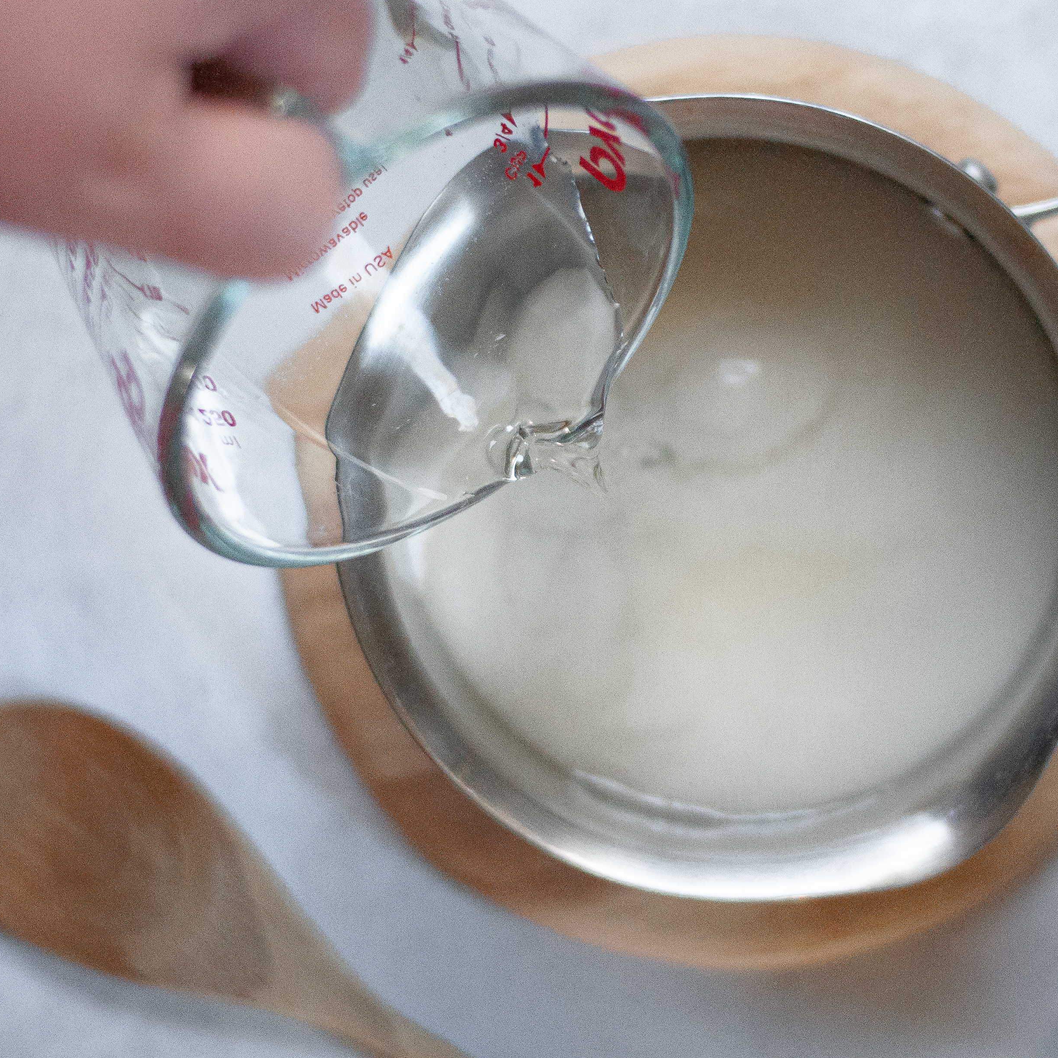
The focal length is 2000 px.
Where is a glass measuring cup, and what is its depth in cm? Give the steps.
Pixel: (408, 284)
Edges: (191, 529), (598, 71)
Apparent size = sqrt((598 - 191)^2 + (529 - 71)^2) = 613 px
Physical size ≈ 9.7 cm
Depth = focal length * physical size / apparent size = 2000 * 9.7 / 613 = 31.6 cm
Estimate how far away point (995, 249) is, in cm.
35.8
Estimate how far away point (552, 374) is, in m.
0.333
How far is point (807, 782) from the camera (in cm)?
37.0
